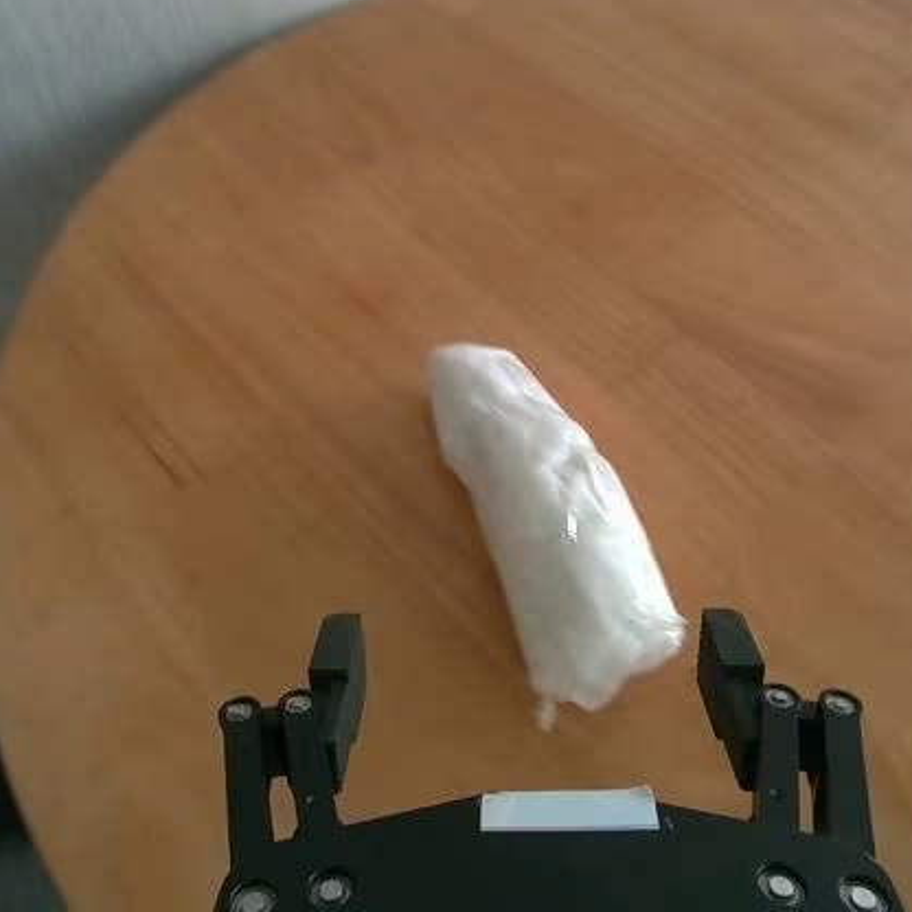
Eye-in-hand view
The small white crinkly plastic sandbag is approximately 2 inches in width.
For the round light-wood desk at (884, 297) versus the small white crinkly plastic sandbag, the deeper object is the round light-wood desk.
